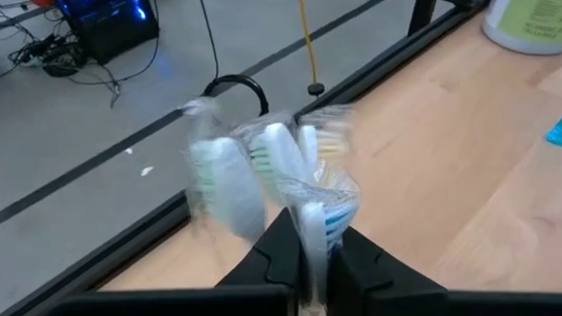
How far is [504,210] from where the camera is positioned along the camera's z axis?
0.870ft

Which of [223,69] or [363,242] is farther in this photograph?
[223,69]

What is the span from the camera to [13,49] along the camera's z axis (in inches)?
86.61

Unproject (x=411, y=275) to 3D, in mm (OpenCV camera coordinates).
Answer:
(25, 23, 63)

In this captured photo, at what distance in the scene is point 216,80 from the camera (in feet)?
4.45

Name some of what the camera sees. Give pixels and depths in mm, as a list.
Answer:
- wrapped toothbrush (312, 230): 76 mm

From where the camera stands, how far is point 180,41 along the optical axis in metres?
2.10

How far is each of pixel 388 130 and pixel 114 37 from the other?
7.089ft

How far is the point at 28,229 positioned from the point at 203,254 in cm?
142.5

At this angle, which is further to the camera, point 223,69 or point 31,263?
point 223,69

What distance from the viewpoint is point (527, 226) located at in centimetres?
25.5

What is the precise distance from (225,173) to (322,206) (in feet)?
0.10

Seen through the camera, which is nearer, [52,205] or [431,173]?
[431,173]

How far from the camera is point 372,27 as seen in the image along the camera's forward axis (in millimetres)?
2026

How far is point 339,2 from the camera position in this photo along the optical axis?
7.420 feet

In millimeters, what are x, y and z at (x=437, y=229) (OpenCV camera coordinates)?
(125, 57, 259)

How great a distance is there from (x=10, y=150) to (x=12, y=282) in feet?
2.49

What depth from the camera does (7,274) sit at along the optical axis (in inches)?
46.04
